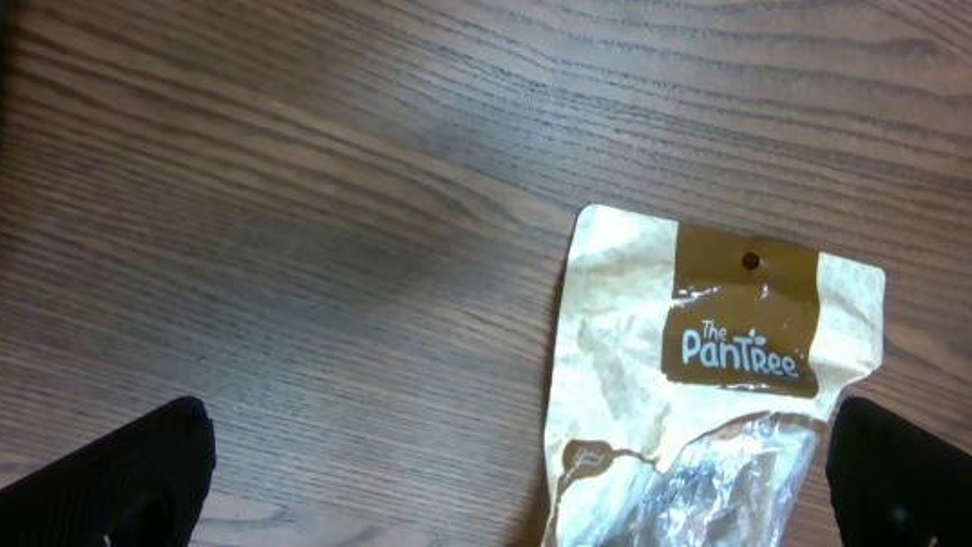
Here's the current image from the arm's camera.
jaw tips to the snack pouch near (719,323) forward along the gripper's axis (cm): 14.1
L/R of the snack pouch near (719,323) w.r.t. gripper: right
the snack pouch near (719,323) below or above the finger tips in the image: above
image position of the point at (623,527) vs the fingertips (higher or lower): lower
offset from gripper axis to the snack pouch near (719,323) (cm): right 9.2, down 8.1
